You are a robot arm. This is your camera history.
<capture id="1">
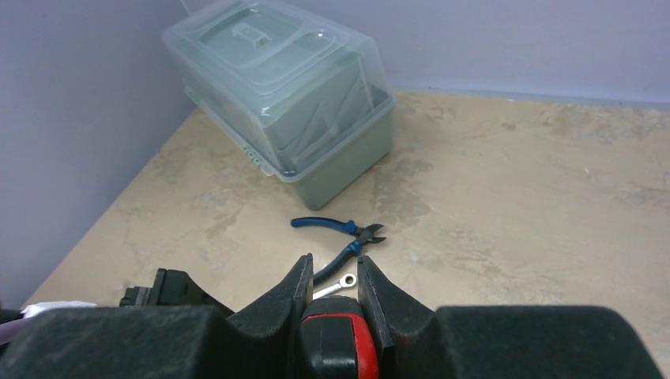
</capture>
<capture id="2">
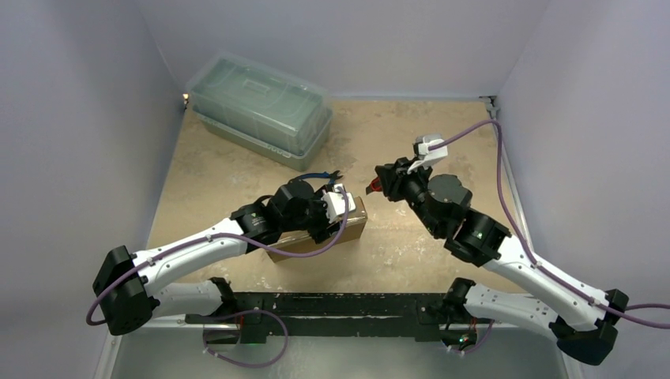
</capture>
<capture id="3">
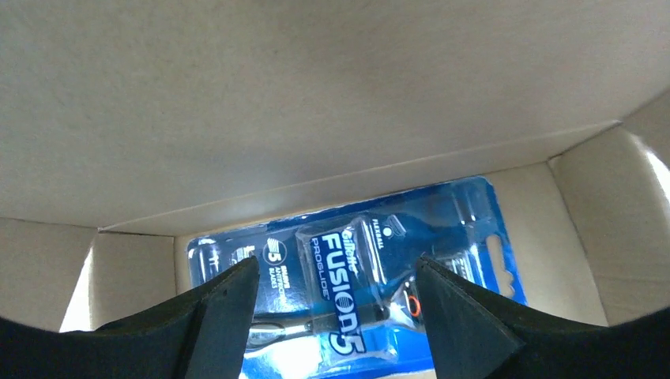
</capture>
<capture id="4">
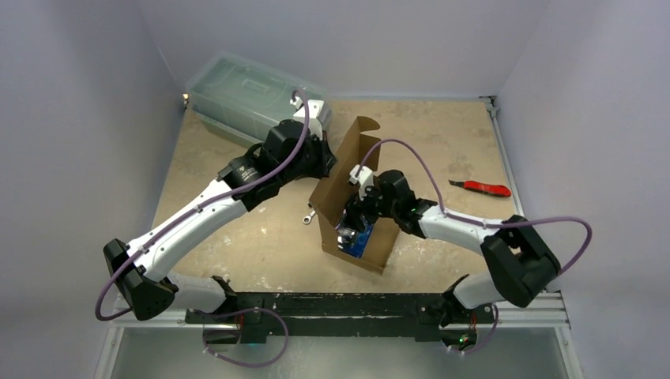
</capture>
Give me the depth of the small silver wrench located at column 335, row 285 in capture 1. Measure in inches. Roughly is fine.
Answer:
4 inches
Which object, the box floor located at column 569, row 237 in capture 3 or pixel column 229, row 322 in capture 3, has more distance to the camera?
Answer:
The box floor located at column 569, row 237 in capture 3
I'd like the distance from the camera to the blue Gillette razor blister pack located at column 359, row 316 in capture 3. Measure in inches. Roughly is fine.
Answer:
8 inches
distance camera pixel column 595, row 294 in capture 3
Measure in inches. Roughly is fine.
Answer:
8 inches
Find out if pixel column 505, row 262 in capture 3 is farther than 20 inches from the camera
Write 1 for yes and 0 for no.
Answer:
0
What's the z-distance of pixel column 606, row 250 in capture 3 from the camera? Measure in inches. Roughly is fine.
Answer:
8 inches
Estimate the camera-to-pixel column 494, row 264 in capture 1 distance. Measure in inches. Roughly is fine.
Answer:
17 inches
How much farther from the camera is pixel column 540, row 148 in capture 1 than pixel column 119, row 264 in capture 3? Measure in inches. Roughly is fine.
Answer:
12 inches
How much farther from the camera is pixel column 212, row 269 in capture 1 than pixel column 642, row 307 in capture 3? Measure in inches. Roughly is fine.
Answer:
14 inches
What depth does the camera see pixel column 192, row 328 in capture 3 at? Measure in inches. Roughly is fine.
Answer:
3 inches
